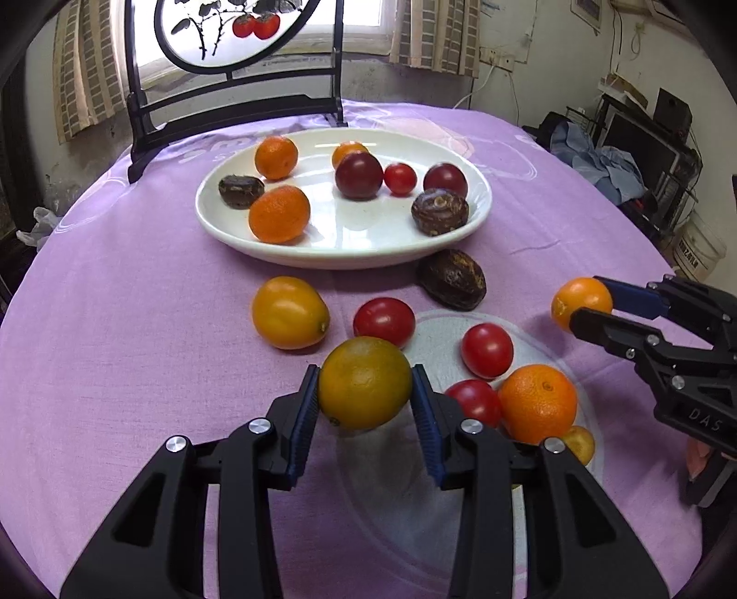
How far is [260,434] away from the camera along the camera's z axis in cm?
7.3

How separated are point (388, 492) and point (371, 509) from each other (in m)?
0.01

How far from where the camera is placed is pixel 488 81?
0.84 metres

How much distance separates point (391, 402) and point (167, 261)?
19.8 centimetres

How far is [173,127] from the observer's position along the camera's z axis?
323mm

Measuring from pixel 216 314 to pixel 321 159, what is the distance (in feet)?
0.71

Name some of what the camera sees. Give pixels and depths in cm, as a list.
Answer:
- yellow-green citrus fruit (365,381): 10.1 cm
- brown wrinkled fruit (453,279): 16.1 cm
- white plate (323,251): 14.2 cm
- yellow fruit (289,312): 13.1 cm

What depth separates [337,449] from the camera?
117 millimetres

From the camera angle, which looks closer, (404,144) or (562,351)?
(562,351)

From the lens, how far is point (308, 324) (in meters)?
0.13

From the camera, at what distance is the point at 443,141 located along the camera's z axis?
0.36 metres

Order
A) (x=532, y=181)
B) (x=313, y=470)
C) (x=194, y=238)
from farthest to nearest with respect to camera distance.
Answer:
1. (x=532, y=181)
2. (x=194, y=238)
3. (x=313, y=470)

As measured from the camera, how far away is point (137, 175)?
0.997 ft

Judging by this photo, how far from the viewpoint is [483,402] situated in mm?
111

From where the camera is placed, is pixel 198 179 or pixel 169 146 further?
pixel 169 146

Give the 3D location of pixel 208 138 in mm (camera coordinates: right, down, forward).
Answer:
(-261, -276, 362)

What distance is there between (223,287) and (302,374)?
8.4 cm

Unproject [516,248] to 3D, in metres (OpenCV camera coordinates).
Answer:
(0.134, -0.049, 0.221)
